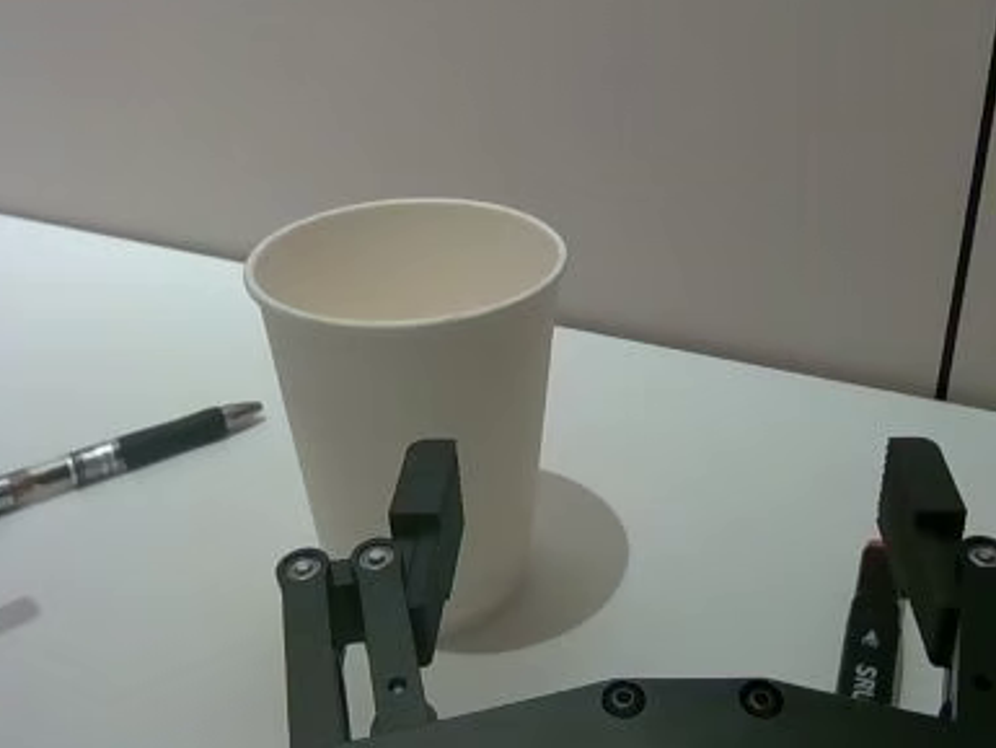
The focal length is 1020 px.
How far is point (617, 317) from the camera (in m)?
0.483
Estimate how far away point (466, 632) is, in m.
0.305
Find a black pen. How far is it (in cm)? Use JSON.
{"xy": [34, 485], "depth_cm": 35.8}
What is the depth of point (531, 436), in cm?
29.8
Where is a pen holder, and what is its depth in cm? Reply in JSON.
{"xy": [407, 389], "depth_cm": 25.8}
